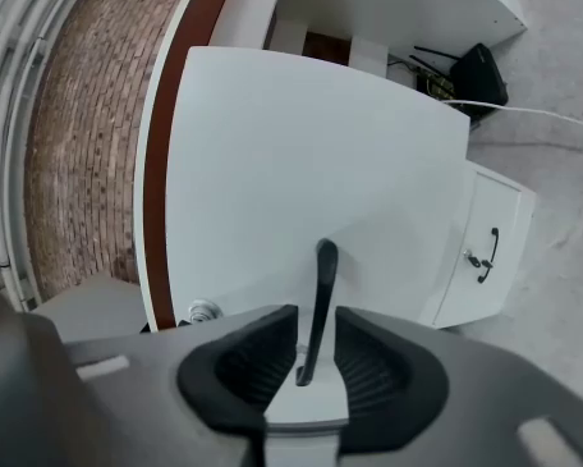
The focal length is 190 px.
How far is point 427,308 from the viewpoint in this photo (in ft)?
0.97

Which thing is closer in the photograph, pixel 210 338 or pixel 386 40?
pixel 210 338

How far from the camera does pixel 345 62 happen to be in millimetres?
613

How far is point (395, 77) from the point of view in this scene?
579 mm

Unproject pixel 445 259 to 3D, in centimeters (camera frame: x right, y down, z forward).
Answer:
(25.6, 5.0, 26.8)

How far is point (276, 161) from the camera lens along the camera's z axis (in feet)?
0.28

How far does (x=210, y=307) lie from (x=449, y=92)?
86.7 centimetres

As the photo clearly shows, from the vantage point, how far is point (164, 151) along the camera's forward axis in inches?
7.62

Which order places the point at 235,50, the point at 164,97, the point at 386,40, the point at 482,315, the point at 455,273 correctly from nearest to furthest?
the point at 235,50, the point at 164,97, the point at 455,273, the point at 482,315, the point at 386,40

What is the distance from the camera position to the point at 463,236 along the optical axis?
0.26 m

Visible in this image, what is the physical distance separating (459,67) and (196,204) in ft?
2.94

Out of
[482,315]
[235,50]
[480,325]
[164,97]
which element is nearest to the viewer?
[235,50]

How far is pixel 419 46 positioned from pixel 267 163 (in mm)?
828

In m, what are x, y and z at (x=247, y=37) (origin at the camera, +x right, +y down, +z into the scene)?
(-0.069, -0.261, 0.187)

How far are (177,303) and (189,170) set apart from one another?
0.08m

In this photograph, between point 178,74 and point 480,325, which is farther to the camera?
point 480,325

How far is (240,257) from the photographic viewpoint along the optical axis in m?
0.10

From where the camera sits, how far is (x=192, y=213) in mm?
94

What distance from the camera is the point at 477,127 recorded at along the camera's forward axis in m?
0.40

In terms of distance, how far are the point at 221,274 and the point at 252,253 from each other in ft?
0.07

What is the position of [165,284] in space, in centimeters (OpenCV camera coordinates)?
(-16.9, 7.1, 24.1)

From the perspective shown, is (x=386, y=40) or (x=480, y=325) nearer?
(x=480, y=325)

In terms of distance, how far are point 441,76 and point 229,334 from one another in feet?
3.04
